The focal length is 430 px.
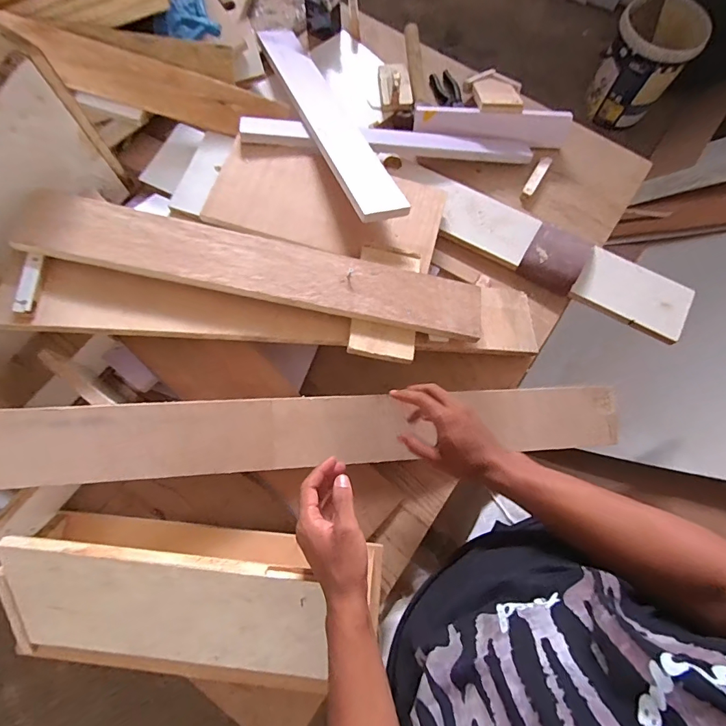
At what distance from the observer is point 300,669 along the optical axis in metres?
0.54

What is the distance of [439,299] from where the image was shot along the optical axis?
665 mm

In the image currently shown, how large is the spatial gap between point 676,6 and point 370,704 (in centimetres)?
221.4

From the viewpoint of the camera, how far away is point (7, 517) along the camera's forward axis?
1.830ft

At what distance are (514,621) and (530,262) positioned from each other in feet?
1.91

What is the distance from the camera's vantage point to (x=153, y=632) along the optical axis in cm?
55.2

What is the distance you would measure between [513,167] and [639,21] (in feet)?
3.97

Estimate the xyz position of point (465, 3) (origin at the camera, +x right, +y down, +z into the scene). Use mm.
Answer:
(482, -1682, 1995)

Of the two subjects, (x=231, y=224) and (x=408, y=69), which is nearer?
(x=231, y=224)

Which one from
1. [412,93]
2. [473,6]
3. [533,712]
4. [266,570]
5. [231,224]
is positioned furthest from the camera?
[473,6]

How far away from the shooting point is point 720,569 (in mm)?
359

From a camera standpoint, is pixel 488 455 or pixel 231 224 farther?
pixel 231 224

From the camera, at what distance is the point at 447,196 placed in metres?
0.79

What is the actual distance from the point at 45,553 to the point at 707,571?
0.68m

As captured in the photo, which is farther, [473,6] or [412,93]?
[473,6]

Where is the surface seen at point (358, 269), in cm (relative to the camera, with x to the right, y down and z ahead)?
(-0.6, -14.3, 65.6)

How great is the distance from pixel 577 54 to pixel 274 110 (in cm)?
186.1

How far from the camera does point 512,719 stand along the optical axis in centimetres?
29.3

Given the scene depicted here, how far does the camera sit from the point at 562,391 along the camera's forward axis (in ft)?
2.30

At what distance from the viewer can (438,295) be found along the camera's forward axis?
66.8 centimetres

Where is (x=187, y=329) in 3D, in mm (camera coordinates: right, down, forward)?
(-249, -48, 606)

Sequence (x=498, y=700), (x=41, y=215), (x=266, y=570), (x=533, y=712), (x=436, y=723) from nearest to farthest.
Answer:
1. (x=533, y=712)
2. (x=498, y=700)
3. (x=436, y=723)
4. (x=266, y=570)
5. (x=41, y=215)

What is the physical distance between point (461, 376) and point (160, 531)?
0.52 metres
